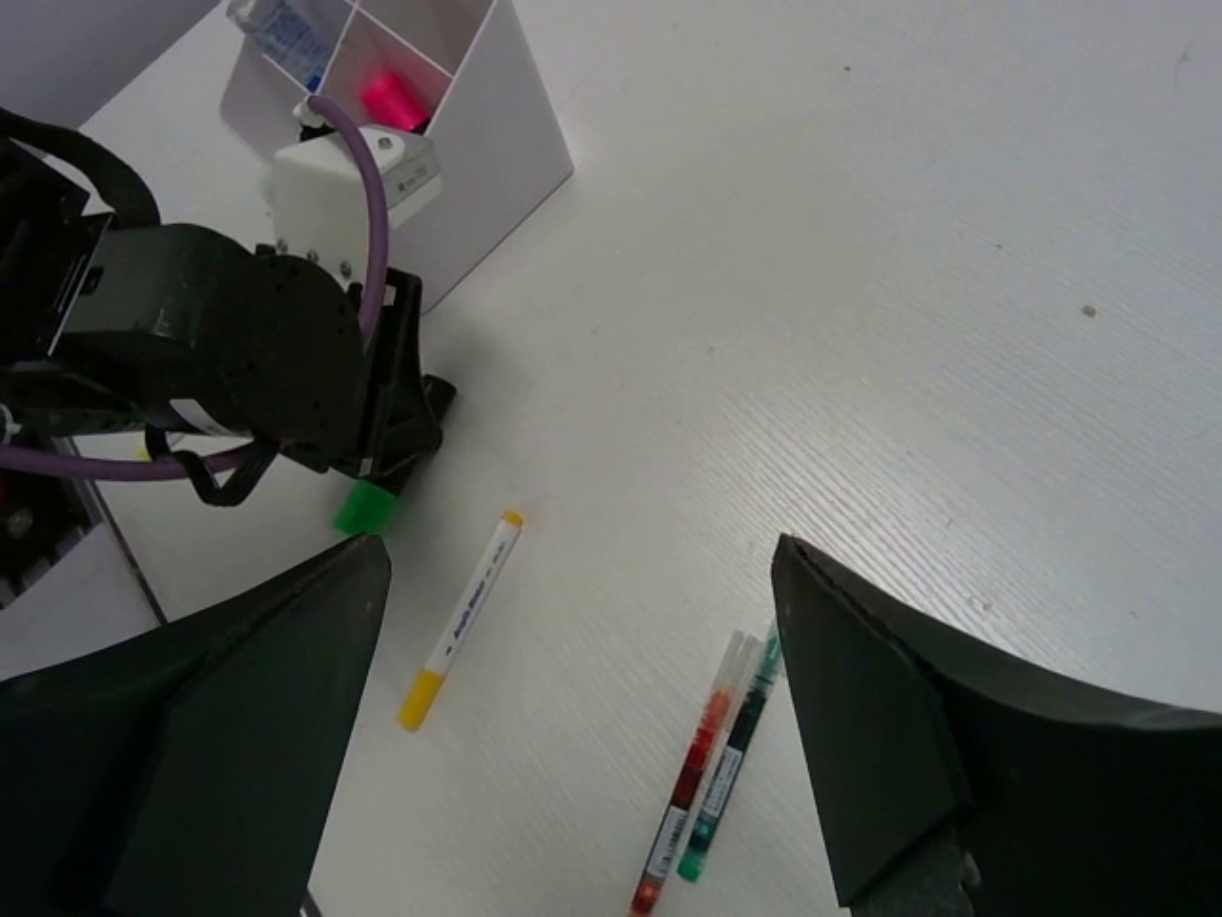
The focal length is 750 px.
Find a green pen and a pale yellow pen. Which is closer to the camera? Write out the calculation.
Green pen: at (766, 677), depth ≈ 34.4 cm
Pale yellow pen: at (430, 679), depth ≈ 38.6 cm
Compare the depths: 34.4 < 38.6
Answer: green pen
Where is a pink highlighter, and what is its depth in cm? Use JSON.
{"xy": [388, 100], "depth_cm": 43.9}
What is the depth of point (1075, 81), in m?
0.409
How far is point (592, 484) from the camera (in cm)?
40.4
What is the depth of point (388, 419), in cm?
34.8
